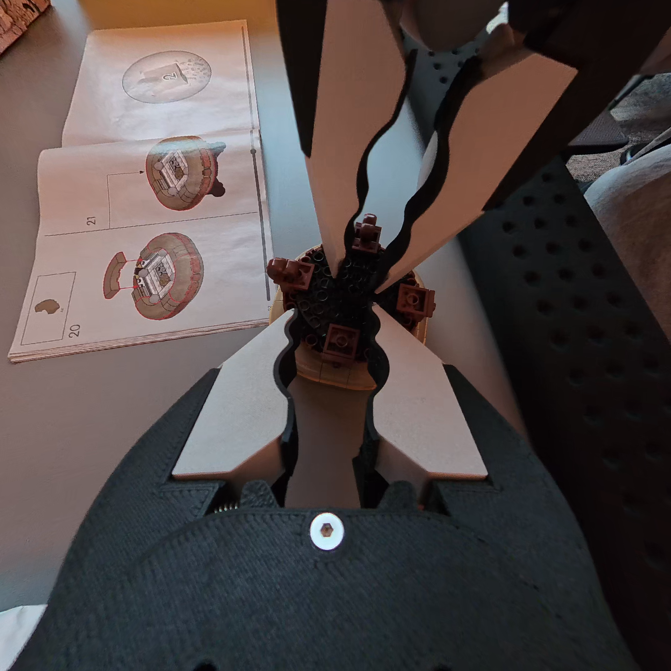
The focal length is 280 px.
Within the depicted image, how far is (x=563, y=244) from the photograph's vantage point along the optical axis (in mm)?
196

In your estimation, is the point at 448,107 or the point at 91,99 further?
the point at 91,99

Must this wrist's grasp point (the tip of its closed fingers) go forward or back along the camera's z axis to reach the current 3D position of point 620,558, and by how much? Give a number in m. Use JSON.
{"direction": "back", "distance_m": 0.018}

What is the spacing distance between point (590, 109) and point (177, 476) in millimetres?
144

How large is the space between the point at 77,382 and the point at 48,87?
320mm

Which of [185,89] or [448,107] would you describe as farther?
[185,89]

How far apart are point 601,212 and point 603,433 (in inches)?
8.92

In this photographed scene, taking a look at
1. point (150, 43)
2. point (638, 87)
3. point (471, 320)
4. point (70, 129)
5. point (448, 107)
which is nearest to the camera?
point (448, 107)

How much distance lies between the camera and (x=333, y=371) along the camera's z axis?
0.16 meters

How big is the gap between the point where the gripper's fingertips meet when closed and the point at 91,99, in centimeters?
34.4

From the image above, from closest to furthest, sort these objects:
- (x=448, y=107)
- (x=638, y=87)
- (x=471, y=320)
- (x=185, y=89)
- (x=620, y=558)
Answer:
(x=448, y=107)
(x=620, y=558)
(x=471, y=320)
(x=185, y=89)
(x=638, y=87)

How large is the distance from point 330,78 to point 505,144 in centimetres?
5.7

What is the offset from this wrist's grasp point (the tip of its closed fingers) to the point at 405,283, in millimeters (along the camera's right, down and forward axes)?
(40, -15, 7)

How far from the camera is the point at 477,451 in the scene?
68mm

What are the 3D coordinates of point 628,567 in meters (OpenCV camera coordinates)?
(0.138, 0.110, 0.133)

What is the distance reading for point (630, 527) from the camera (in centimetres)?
13.8

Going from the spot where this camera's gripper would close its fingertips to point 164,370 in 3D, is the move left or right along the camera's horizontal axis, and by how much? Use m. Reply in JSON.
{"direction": "left", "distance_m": 0.111}

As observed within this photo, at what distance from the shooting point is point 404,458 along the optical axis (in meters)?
0.07

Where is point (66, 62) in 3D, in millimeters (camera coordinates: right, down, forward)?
(-284, -287, 296)

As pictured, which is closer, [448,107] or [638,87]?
[448,107]

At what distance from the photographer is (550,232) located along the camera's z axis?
20.0 cm

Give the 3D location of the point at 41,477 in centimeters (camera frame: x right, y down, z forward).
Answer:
(-16.8, 8.1, 16.1)

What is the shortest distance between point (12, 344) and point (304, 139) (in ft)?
0.77

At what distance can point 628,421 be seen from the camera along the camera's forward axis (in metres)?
0.15

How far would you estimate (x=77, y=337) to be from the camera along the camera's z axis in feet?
0.62

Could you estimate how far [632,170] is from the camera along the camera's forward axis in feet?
0.91

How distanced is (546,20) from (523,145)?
0.088 feet
